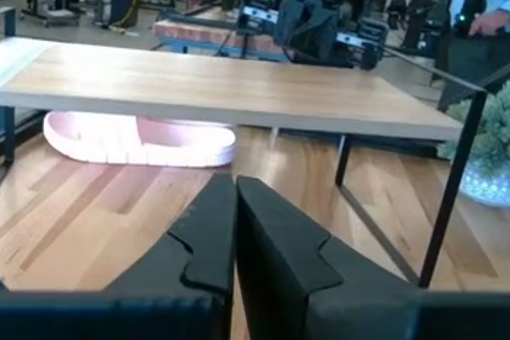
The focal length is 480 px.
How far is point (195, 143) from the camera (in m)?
0.619
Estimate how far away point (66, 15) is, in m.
4.791
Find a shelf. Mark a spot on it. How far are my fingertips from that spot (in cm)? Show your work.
Where the fingertips would meet: pixel (242, 198), depth ≈ 11.0 cm
Shelf: pixel (211, 91), depth ≈ 38.1 cm
Forward = object depth − fingertip depth = 38.1 − 11.0 = 27.1 cm
Right of the fingertips ≈ 0.0 cm
Down from the fingertips ≈ -3.9 cm
Distance = √(forward² + right² + down²) = √(27.1² + 0.0² + (-3.9)²) = 27.4 cm
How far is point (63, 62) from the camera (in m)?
0.426
